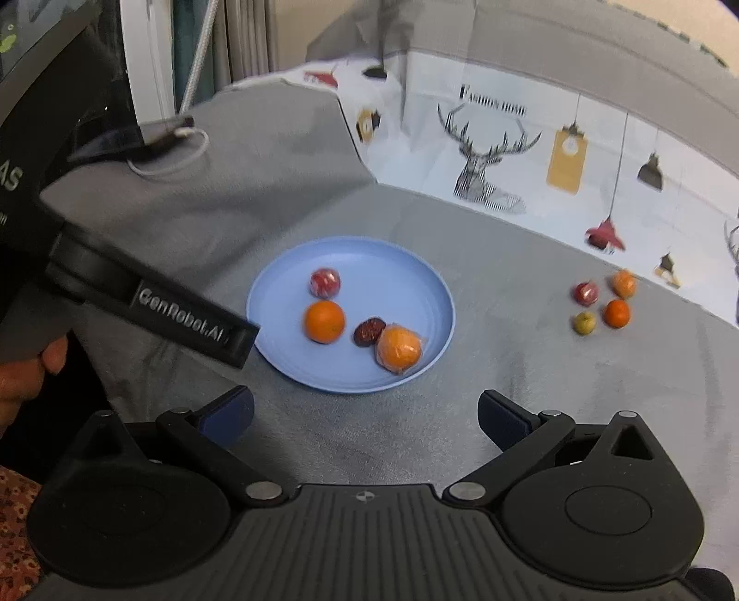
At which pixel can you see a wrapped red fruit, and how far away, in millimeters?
(325, 282), 339 millimeters

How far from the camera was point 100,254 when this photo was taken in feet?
0.28

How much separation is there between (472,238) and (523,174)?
195mm

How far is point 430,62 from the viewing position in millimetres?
516

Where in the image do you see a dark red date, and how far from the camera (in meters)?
(368, 332), 0.313 meters

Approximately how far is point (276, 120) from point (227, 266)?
0.19 m

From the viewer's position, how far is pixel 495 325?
1.152 ft

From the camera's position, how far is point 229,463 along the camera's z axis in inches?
2.56

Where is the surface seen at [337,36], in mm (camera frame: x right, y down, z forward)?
(-72, -636, 619)

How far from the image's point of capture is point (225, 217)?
320 mm

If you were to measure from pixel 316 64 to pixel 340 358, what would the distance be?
55.3 cm

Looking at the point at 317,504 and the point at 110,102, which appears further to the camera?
the point at 110,102

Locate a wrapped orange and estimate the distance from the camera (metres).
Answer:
[399, 348], 0.286 metres

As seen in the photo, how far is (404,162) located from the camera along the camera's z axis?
22.80 inches

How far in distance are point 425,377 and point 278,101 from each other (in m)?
0.38

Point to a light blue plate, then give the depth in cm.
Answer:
(415, 278), 37.3 cm

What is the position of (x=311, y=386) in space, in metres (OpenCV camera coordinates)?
(-0.046, 0.063, 0.270)

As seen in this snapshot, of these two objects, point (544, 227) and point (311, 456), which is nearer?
point (311, 456)

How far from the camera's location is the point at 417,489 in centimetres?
5.8

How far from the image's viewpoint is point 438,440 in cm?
26.1

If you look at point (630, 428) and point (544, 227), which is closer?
point (630, 428)
